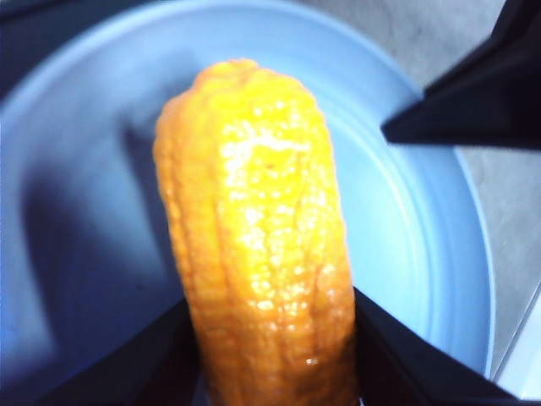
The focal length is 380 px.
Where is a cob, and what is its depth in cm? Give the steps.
Location: (254, 238)
Endpoints: (174, 251), (343, 225)
Apparent size = sqrt((343 - 174)**2 + (251 - 225)**2) = 171 px
Physical size ~ 4.3 cm
Depth = focal length * physical size / apparent size = 380 * 4.3 / 171 = 9.6 cm
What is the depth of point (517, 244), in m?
0.36
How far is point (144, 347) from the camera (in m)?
0.09
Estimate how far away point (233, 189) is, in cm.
8.6
